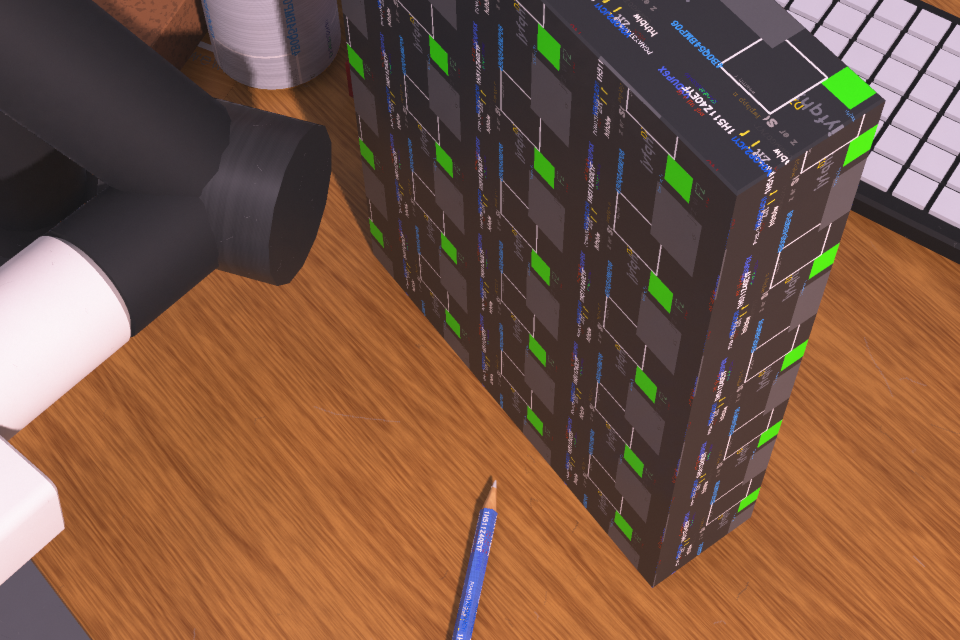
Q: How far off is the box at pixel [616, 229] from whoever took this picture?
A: That's 50.4 cm.
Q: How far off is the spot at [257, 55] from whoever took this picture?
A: That's 78.1 cm.
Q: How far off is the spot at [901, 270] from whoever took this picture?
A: That's 74.8 cm.
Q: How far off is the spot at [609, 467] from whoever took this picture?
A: That's 63.2 cm.
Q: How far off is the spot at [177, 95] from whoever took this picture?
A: That's 59.7 cm.
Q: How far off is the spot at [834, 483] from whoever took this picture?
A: That's 69.2 cm.
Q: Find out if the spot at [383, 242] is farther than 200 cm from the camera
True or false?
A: false
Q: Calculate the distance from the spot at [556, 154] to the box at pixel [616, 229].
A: About 3.2 cm.
